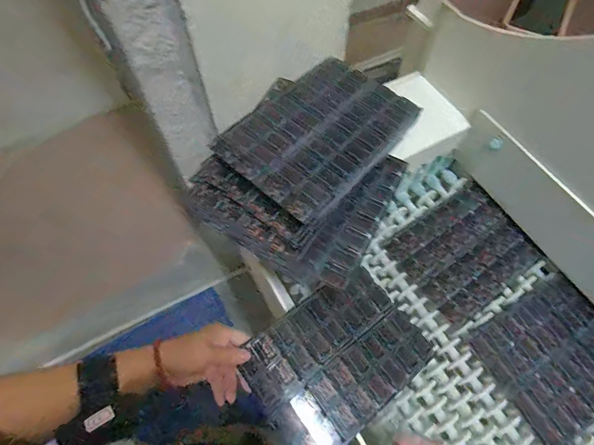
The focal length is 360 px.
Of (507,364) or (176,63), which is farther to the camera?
(176,63)

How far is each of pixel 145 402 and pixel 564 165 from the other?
2.388 ft

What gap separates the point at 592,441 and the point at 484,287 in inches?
9.09

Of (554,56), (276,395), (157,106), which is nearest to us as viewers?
(276,395)

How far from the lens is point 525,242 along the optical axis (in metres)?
0.582

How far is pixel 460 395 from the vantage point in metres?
0.483

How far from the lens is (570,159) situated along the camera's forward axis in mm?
588

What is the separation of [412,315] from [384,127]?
286mm

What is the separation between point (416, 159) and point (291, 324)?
330 mm

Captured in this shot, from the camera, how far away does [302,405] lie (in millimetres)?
457

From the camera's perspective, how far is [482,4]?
2.242 ft

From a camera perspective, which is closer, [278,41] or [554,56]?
[554,56]

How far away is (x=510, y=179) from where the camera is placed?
596 mm

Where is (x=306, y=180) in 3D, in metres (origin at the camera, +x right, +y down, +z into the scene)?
(0.013, -0.053, 0.456)

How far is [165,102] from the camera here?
0.742 m

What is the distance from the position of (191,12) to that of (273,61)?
7.82 inches

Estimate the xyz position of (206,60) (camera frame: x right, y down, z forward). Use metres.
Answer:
(-0.175, -0.320, 0.719)

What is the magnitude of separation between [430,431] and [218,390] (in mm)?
281

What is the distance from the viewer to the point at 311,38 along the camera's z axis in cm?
77.0

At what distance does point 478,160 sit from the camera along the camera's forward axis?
0.624m

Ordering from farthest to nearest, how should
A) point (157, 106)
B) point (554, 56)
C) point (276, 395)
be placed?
1. point (157, 106)
2. point (554, 56)
3. point (276, 395)

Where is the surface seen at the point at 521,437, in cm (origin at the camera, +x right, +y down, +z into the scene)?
(29.6, 28.4, 45.4)

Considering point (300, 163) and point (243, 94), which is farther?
point (243, 94)
